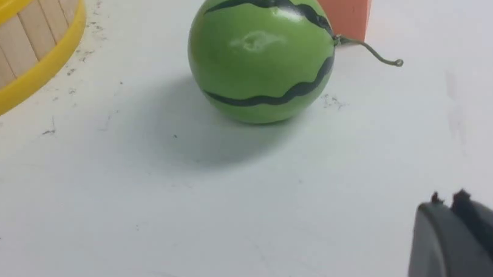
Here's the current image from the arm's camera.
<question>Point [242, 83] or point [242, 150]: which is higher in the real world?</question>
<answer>point [242, 83]</answer>
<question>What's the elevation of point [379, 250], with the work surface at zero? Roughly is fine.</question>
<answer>around 0 mm</answer>
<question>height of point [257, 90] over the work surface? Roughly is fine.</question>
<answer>around 42 mm</answer>
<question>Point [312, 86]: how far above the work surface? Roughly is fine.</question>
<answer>around 35 mm</answer>
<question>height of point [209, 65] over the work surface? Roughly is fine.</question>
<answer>around 50 mm</answer>
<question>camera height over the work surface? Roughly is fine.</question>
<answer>around 217 mm</answer>
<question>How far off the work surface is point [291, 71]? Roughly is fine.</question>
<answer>around 48 mm</answer>
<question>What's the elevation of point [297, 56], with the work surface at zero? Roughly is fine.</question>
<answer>around 54 mm</answer>
